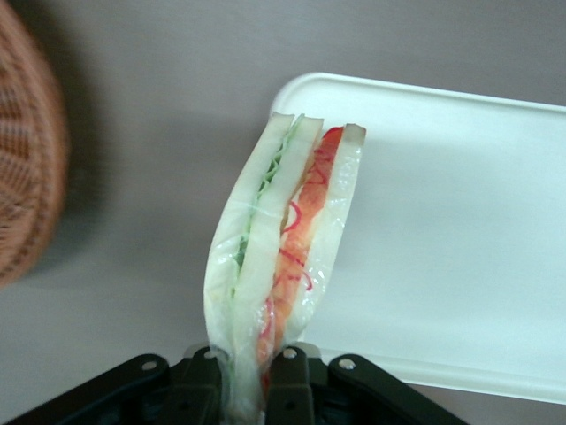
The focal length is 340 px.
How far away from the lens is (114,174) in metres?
0.28

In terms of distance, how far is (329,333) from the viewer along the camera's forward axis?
32.8 cm

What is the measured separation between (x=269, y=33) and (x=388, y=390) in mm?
228

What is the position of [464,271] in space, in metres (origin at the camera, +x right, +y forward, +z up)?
(0.155, 0.295, -0.047)

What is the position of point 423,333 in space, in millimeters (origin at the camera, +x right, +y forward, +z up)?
(130, 322, -109)

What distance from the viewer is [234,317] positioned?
0.12 m

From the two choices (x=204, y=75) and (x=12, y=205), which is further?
(x=12, y=205)

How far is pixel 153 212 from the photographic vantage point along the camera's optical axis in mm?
292

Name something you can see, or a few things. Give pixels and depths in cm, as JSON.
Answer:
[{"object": "sandwich", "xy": [279, 248], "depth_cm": 13.3}, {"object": "cream tray", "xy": [443, 222], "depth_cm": 27.9}]

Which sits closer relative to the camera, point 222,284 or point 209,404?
point 209,404

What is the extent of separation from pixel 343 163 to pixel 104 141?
207 mm

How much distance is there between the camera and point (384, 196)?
0.27m

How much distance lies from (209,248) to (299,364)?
0.20 meters

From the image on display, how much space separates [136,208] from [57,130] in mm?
92

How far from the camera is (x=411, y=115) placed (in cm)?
25.0

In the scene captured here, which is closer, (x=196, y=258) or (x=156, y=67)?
(x=156, y=67)

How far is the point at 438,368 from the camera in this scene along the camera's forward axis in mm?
336

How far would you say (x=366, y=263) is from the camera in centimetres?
29.8
